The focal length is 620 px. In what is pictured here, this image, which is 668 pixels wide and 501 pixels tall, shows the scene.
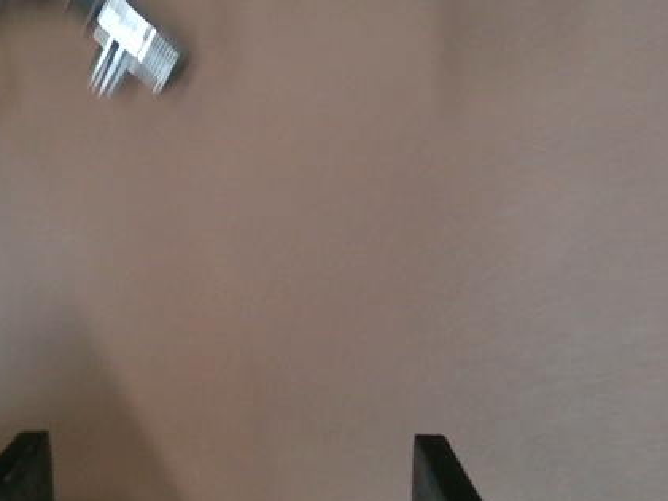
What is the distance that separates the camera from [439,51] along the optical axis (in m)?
0.255

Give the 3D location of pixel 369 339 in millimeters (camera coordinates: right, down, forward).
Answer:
(17, 45, 315)

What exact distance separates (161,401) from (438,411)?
16.8cm

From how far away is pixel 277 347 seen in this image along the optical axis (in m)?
0.334

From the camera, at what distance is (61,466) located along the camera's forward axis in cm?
42.8

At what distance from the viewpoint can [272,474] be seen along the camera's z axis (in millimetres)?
369

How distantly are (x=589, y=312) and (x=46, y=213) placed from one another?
290 millimetres

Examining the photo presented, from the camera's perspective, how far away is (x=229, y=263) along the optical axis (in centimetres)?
32.2

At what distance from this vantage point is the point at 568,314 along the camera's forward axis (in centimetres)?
28.2

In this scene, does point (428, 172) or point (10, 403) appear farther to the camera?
point (10, 403)

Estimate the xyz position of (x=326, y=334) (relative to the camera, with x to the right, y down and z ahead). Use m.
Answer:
(-0.004, 0.043, 0.321)

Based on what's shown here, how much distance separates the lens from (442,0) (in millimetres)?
248

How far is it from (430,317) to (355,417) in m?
0.076

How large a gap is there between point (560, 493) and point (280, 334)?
0.520ft

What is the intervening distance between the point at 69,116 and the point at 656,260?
0.287 m

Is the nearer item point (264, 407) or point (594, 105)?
point (594, 105)

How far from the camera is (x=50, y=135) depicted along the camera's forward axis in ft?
1.065

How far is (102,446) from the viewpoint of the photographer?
0.407 metres

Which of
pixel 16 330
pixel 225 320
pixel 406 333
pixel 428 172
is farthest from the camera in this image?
pixel 16 330

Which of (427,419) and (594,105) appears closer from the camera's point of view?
(594,105)

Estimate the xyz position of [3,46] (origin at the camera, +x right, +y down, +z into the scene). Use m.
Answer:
(-0.178, -0.110, 0.312)

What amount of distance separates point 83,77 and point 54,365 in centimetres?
19.5

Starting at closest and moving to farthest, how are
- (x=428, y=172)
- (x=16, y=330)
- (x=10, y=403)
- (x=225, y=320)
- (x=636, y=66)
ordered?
(x=636, y=66), (x=428, y=172), (x=225, y=320), (x=16, y=330), (x=10, y=403)
